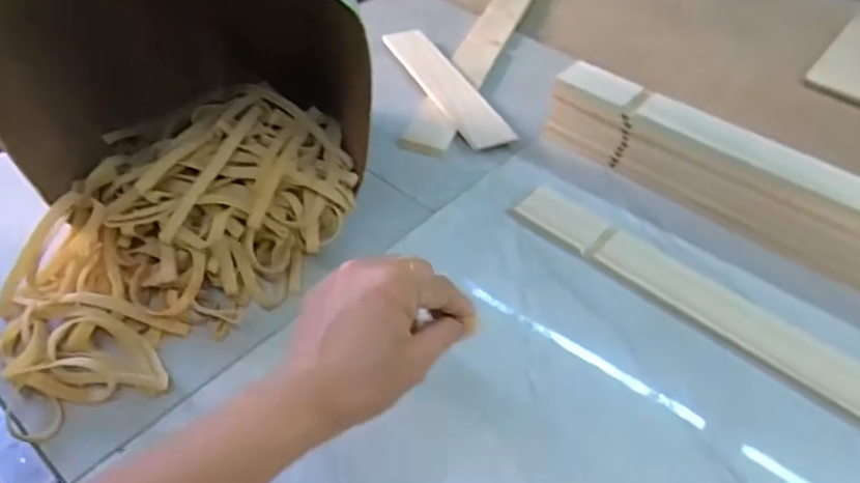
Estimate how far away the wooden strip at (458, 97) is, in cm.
81.2
